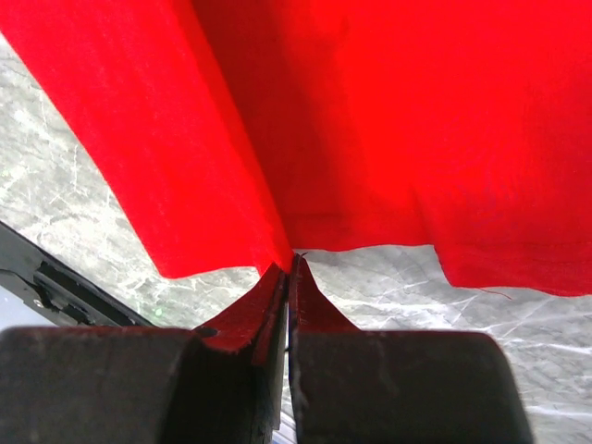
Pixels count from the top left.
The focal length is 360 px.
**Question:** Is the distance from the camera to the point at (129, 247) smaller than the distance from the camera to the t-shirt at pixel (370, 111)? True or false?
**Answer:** false

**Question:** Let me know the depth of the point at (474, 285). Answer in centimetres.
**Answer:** 14.5 centimetres

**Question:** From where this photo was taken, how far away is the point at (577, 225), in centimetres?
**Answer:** 11.9 centimetres

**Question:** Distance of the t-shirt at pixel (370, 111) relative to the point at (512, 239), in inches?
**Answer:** 2.7 inches

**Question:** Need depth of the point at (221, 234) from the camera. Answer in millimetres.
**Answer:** 189 millimetres

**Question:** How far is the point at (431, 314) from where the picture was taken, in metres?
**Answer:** 0.178 metres

